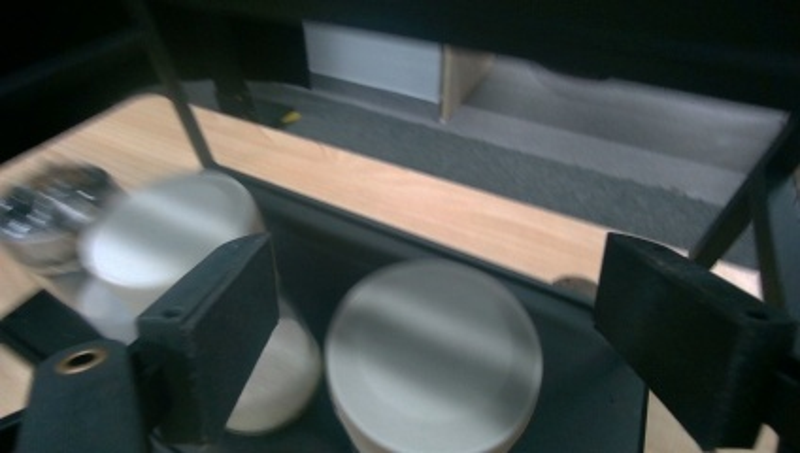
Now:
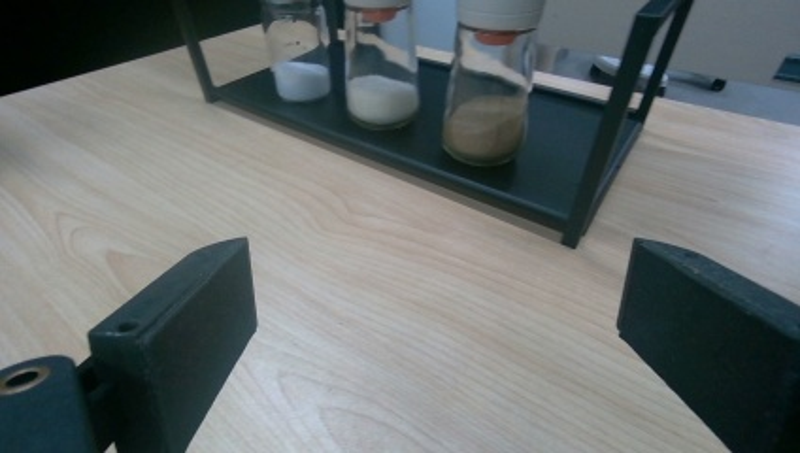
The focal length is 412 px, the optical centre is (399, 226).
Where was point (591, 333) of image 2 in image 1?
out of view
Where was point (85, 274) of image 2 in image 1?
out of view
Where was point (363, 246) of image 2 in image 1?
out of view
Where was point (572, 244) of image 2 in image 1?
out of view
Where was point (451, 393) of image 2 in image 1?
out of view
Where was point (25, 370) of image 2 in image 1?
on the gripper
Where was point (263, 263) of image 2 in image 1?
out of view
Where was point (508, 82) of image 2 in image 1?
out of view
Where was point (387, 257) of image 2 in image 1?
out of view
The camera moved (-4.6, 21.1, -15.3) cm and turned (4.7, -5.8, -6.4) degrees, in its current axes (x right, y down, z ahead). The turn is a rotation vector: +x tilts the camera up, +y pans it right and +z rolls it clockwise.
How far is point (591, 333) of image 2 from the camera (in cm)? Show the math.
In image 1: out of view, so can't triangulate
Estimated depth ≈ 21.2 cm
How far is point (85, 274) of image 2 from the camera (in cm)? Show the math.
In image 1: out of view, so can't triangulate
Estimated depth ≈ 24.7 cm
